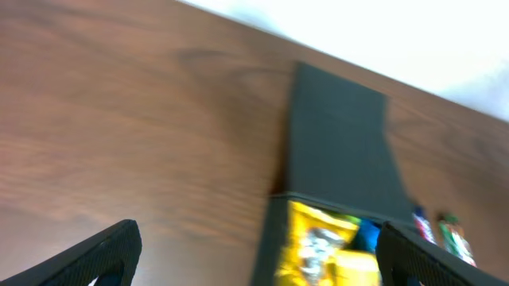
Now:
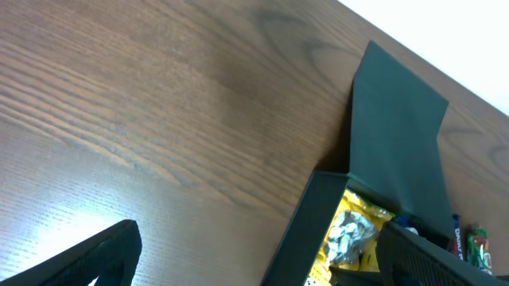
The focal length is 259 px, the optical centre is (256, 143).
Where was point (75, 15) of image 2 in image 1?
[2, 88]
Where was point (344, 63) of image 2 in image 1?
[275, 82]
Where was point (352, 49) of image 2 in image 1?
[282, 69]
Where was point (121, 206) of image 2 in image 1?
hidden
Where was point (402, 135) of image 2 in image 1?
[344, 139]
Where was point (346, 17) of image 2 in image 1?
[269, 41]
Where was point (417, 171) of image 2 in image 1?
[362, 170]
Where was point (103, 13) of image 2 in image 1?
[31, 81]
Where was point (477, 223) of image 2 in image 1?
[447, 211]
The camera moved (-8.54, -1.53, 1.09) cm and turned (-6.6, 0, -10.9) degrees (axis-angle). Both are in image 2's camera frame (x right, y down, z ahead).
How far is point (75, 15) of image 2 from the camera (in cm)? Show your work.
Match in image 1: (2, 88)
Lens distortion: small
With the camera's turn undone = (2, 88) rotated by (6.6, 0, 10.9) degrees = (10, 6)
Parallax in x = 10 - 75 = -65 px
Pixels from centre = 10 - 256 = -246 px
Depth = (focal length * move right - pixels from centre * move ahead) / parallax = (259 * (-8.54) - (-246) * 1.09) / (-65) = (-2211.86 - (-268.14)) / (-65) = -1943.72 / (-65) = 29.9 cm
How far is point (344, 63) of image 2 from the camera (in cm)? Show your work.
Match in image 1: (275, 82)
Lens distortion: small
With the camera's turn undone = (275, 82) rotated by (6.6, 0, 10.9) degrees = (290, 55)
Parallax in x = 290 - 344 = -54 px
Pixels from centre = 290 - 256 = 34 px
Depth = (focal length * move right - pixels from centre * move ahead) / parallax = (259 * (-8.54) - 34 * 1.09) / (-54) = (-2211.86 - 37.06) / (-54) = -2248.92 / (-54) = 41.6 cm
